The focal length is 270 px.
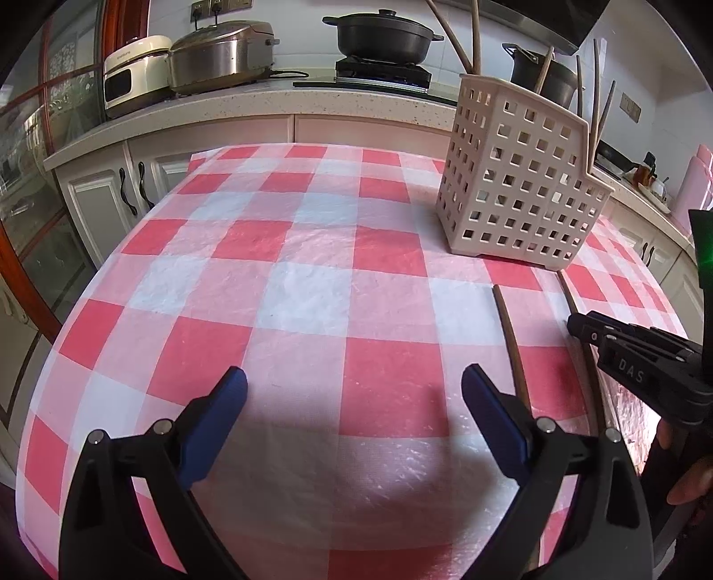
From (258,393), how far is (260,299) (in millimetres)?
65

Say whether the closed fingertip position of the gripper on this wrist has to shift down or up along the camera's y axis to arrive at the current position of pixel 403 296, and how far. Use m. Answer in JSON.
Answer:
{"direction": "up", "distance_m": 0.032}

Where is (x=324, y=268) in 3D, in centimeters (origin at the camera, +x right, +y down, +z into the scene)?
(-2.2, -1.8, 19.7)

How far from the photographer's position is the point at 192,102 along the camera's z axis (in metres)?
0.319

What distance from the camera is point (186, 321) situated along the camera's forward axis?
153 mm

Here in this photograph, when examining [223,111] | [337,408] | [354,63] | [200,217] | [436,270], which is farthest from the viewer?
[354,63]

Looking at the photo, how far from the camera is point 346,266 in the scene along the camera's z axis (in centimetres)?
20.1

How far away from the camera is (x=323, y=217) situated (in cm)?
24.4

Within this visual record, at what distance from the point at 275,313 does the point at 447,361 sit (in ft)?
0.354

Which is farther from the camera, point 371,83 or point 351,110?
point 371,83

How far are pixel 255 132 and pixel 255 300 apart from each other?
0.364 metres

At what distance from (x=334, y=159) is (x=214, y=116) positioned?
0.228m

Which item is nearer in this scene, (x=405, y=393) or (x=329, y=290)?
(x=405, y=393)

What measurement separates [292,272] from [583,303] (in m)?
0.269

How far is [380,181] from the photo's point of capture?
31.4 centimetres

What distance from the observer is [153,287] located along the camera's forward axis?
0.169 metres

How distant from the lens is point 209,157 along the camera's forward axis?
1.181 ft

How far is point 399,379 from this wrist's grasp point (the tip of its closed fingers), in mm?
30

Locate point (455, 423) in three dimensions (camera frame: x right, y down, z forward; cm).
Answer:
(5.2, 6.8, 12.6)

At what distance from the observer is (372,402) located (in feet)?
0.434

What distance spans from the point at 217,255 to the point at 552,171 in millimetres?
271

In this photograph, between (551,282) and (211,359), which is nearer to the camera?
(211,359)

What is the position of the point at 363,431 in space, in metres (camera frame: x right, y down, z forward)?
(0.004, 0.066, 0.121)

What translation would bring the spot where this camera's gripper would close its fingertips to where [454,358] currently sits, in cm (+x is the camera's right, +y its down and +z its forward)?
(5.9, 0.4, 2.3)

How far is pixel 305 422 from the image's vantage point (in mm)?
122

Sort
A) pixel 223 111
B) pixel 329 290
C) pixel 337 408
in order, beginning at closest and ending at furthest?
pixel 337 408, pixel 329 290, pixel 223 111

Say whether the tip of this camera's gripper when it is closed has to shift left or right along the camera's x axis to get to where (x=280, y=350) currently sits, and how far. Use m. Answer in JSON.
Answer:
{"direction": "left", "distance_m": 0.042}
